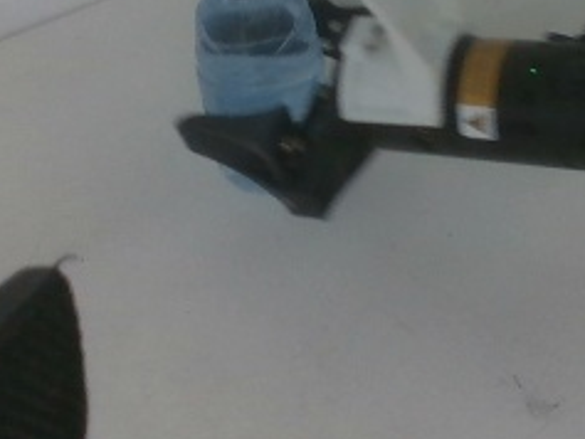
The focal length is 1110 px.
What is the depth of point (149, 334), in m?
0.55
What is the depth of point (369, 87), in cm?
49.3
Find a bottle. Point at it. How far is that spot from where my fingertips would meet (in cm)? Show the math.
Where the fingertips would meet: pixel (435, 324), depth ≈ 11.9 cm
Bottle: pixel (257, 48), depth ≈ 50.2 cm
Forward = object depth - fingertip depth = 50.2 - 11.9 = 38.3 cm
Right of the fingertips ≈ -6.8 cm
Down from the fingertips ≈ -3.2 cm
Total distance = sqrt(forward^2 + right^2 + down^2) = sqrt(38.3^2 + (-6.8)^2 + (-3.2)^2) = 39.0 cm
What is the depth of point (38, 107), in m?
0.65
